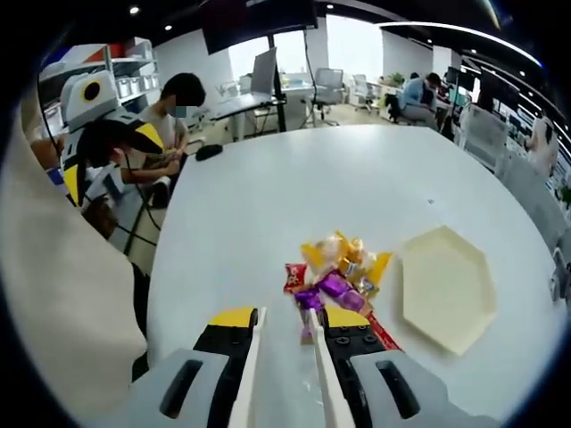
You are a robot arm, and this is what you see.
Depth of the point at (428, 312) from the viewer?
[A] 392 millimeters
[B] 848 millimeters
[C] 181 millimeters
C
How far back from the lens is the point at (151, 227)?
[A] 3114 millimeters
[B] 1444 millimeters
B
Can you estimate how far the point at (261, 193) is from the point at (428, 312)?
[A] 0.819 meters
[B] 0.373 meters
B
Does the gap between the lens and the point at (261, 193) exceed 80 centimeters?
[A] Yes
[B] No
B
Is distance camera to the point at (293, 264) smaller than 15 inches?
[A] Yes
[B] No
A
